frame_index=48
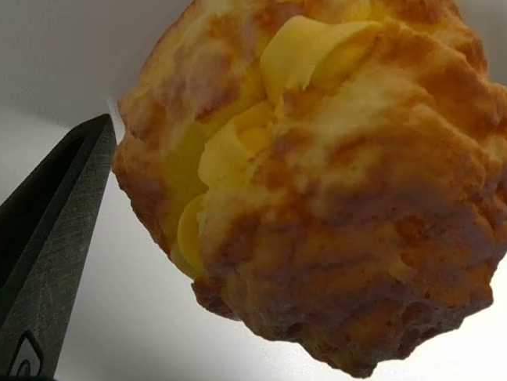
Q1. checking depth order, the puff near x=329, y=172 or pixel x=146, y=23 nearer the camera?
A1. The puff near x=329, y=172

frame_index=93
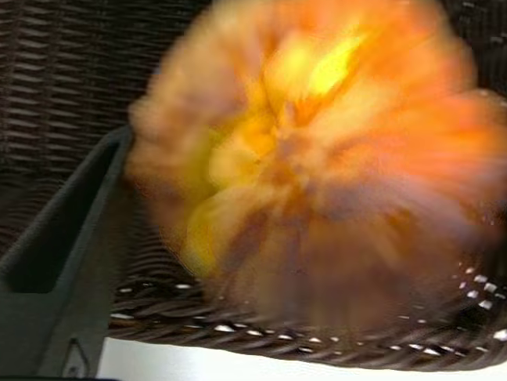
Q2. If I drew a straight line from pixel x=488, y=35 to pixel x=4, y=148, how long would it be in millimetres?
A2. Approx. 249 millimetres

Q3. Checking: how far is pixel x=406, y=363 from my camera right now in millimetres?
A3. Approx. 194 millimetres

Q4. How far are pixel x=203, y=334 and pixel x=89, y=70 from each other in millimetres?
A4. Approx. 157 millimetres

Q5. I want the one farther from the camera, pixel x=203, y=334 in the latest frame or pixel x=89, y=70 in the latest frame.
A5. Pixel x=89, y=70 in the latest frame

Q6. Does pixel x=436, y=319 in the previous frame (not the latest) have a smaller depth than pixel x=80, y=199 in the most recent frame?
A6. Yes

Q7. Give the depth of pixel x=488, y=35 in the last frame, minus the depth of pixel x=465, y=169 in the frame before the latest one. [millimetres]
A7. 164 millimetres

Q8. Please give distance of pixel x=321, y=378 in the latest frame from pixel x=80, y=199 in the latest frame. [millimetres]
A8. Approx. 216 millimetres

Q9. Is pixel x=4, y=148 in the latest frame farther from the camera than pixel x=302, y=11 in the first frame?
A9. Yes

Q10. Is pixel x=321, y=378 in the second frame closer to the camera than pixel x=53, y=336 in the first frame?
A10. No

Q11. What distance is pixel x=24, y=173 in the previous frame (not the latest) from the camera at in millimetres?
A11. Approx. 140 millimetres

